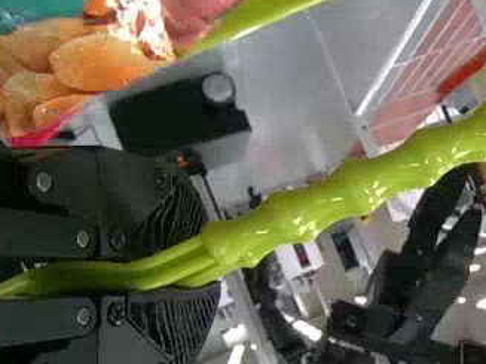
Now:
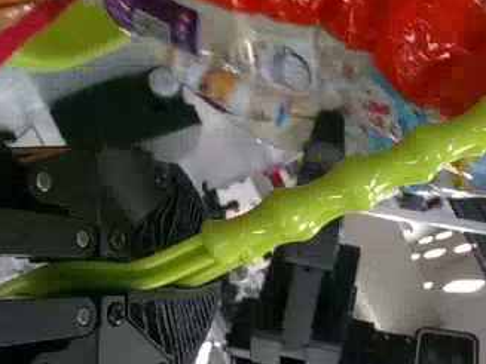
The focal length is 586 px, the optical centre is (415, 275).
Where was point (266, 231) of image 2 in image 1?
moved
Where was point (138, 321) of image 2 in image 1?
on the gripper
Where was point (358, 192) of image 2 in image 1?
moved
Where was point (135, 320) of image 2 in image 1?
on the gripper
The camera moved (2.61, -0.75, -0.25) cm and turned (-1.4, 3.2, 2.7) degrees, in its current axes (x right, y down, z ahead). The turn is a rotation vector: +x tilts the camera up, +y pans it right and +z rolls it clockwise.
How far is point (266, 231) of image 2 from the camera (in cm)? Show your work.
In image 1: it moved, so can't triangulate
Depth by eye ≈ 15.2 cm
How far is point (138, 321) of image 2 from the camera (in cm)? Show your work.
In image 1: it moves with the camera, so can't triangulate
Depth by eye ≈ 15.2 cm
